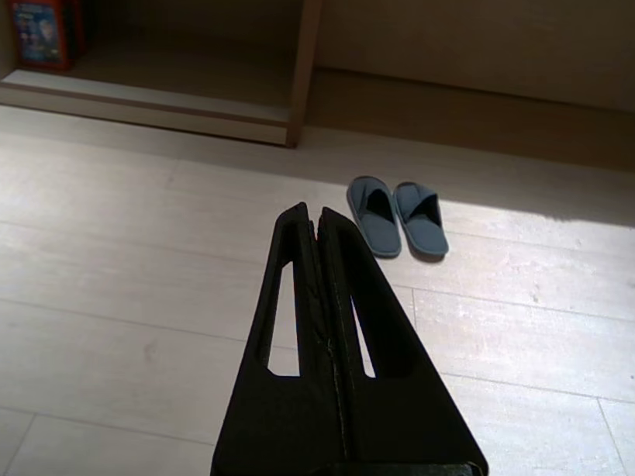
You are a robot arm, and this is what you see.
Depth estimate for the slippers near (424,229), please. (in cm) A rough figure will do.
117
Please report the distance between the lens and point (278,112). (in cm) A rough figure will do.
134
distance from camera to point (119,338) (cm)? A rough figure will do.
84
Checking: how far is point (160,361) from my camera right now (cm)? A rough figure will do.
82
